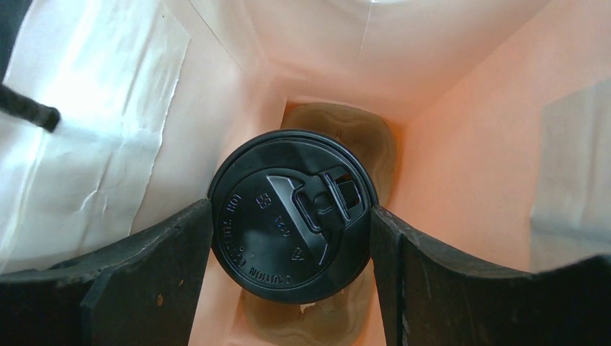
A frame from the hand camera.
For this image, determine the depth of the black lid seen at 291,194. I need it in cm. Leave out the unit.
15
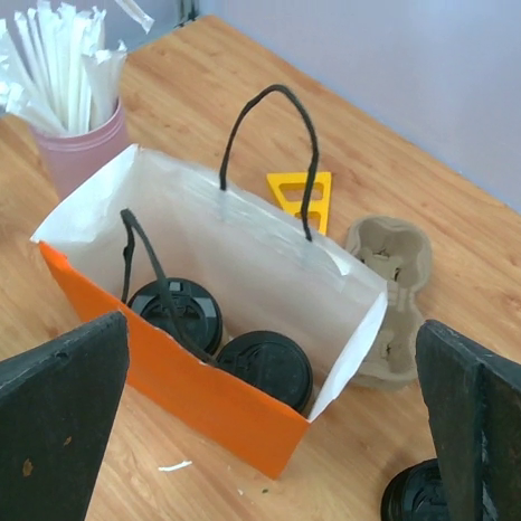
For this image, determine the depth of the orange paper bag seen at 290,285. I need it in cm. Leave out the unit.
40
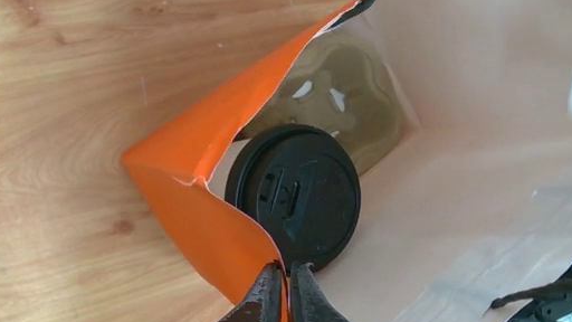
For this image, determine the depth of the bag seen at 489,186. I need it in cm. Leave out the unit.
27
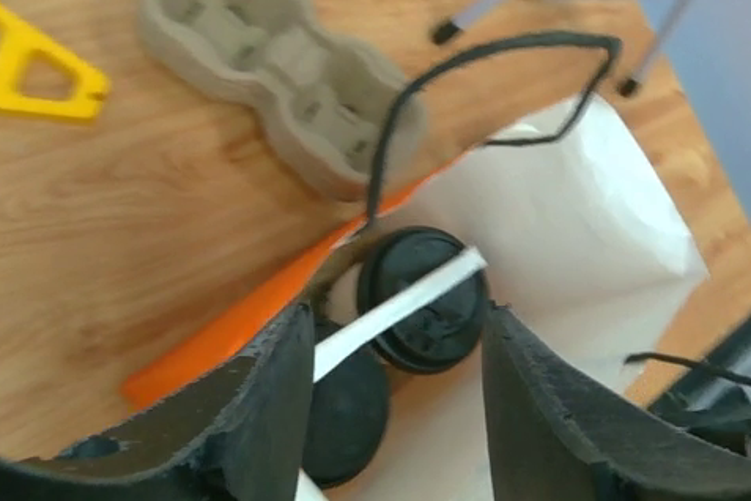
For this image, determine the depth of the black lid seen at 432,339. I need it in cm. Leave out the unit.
40
